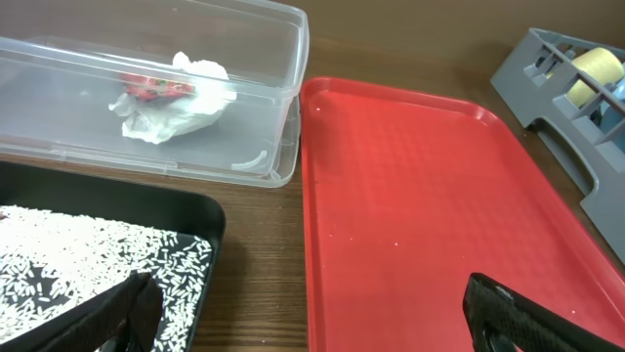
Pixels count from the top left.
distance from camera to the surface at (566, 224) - 0.34 m
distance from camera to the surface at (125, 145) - 0.29 m
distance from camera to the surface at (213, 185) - 0.28 m
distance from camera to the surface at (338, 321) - 0.22 m
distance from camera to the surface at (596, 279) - 0.30 m
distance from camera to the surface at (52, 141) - 0.27 m
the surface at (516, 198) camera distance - 0.36 m
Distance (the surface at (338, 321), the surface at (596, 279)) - 0.27 m
